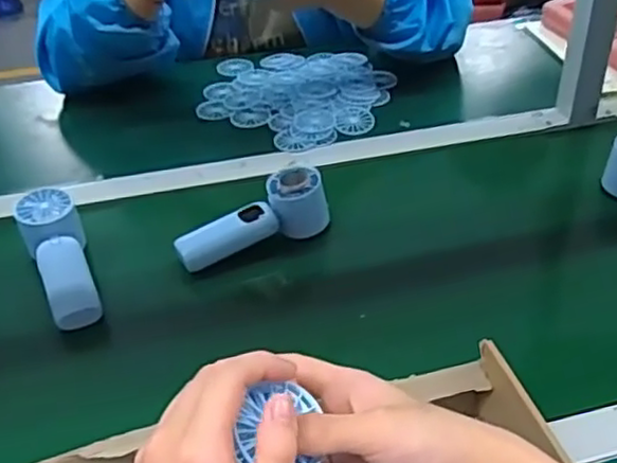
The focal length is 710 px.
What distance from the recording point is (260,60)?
1.028m

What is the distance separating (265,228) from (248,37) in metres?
0.466

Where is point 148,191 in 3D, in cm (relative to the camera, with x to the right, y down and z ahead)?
(-16.9, -4.2, 78.0)

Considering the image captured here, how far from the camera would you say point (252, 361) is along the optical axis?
0.334m

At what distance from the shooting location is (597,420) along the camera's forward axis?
51.0 centimetres

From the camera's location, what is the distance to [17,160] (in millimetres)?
1160

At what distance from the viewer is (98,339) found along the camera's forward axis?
645 millimetres

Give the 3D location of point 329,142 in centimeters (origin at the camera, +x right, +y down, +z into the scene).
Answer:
(2.7, -10.4, 84.9)

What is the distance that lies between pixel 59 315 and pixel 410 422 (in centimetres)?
38.5

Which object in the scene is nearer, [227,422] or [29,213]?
[227,422]

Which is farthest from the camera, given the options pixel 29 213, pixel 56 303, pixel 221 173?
pixel 221 173

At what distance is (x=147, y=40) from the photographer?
904 millimetres

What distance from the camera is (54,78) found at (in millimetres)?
953

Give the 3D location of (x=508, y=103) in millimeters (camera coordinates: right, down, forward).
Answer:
(306, -194, 1068)

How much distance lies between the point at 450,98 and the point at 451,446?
0.699 meters

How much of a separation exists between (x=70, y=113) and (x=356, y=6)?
1.293 feet

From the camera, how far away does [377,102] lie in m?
0.916

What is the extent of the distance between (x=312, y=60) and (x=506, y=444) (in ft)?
2.504

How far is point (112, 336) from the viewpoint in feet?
2.123

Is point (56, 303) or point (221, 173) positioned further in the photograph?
point (221, 173)

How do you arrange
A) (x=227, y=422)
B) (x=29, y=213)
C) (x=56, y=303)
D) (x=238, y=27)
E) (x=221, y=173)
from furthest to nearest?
(x=238, y=27), (x=221, y=173), (x=29, y=213), (x=56, y=303), (x=227, y=422)

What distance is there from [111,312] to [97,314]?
0.033m
